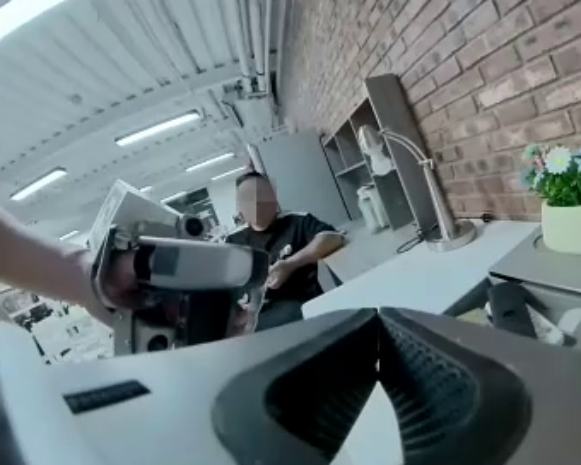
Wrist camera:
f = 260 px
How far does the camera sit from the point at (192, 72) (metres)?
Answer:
2.967 metres
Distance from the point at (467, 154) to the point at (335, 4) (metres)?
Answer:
0.998 metres
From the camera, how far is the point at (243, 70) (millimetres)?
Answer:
2605 millimetres
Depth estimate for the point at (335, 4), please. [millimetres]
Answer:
949 millimetres
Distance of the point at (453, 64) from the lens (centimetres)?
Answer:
49.3 centimetres
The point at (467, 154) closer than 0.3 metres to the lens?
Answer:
no
